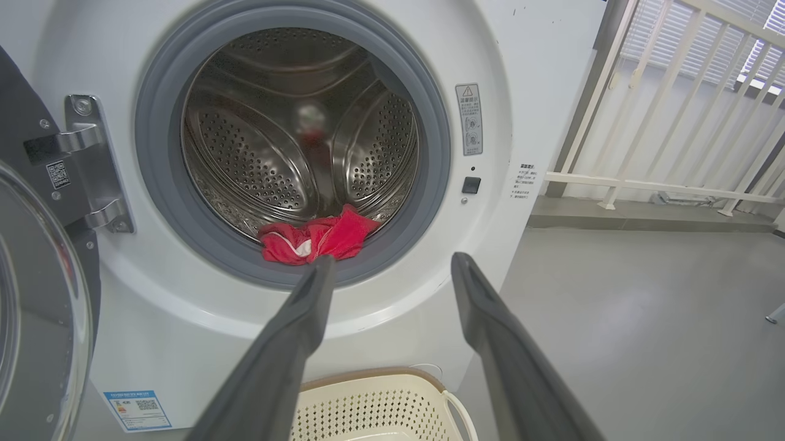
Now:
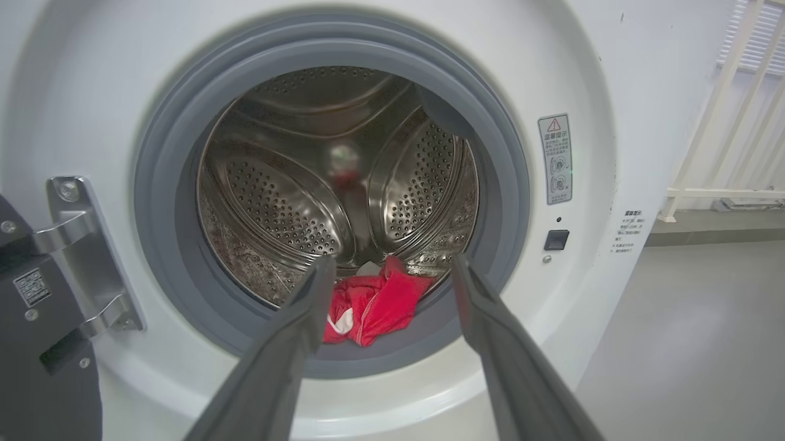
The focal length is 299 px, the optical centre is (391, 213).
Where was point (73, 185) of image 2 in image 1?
[88, 102]
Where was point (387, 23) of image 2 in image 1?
[341, 0]
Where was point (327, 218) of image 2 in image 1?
[294, 174]
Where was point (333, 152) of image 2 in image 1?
[302, 111]
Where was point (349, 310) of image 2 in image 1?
[308, 240]
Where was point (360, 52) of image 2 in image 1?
[320, 20]
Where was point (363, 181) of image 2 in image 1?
[327, 141]
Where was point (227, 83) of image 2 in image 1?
[217, 33]
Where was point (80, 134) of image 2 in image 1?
[97, 62]
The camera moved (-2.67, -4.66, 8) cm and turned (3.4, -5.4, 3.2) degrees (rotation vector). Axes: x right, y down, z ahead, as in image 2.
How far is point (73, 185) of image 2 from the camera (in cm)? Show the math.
Same point in image 1: (88, 102)
Lens distortion: too large to triangulate
Estimated depth: about 19.3 cm
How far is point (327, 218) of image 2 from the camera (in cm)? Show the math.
Same point in image 1: (294, 174)
Lens distortion: small
Without the rotation = (294, 174) rotated by (-3.4, 5.4, -3.2) degrees = (323, 197)
Parallax in y = 197 - 218 = -21 px
Pixels from centre = 197 - 213 = -16 px
Depth = (focal length * move down - pixels from centre * move ahead) / parallax = (299 * (-4.66) - (-16) * 8) / (-21) = (-1393.34 - (-128)) / (-21) = -1265.34 / (-21) = 60.3 cm
